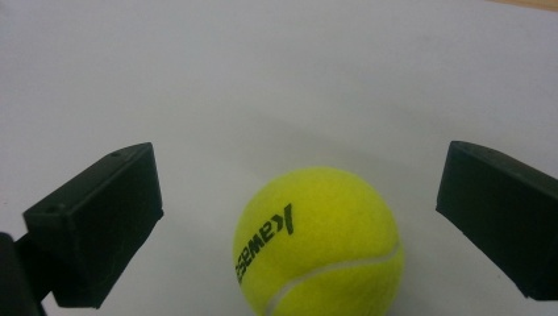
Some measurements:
| depth excess of the spot at pixel (244, 175) over the ball seen at (317, 240) | 0.083 m. |
| dist the ball seen at (317, 240) to the spot at pixel (136, 194) | 0.053 m. |
| camera-to-spot at pixel (136, 194) distance | 0.075 m. |
| depth at the spot at pixel (71, 237) | 0.055 m. |
| sensor-to-spot at pixel (342, 79) distance | 0.182 m. |
